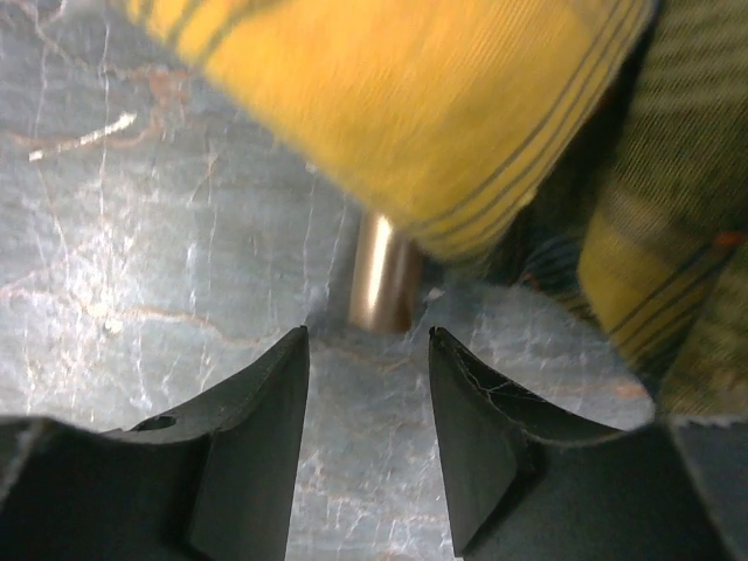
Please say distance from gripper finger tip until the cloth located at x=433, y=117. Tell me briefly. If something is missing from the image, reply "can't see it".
My estimate: 101 millimeters.
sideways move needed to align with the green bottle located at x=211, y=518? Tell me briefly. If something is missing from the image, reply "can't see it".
can't see it
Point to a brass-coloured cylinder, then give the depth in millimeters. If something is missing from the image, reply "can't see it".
x=383, y=281, 131 millimeters
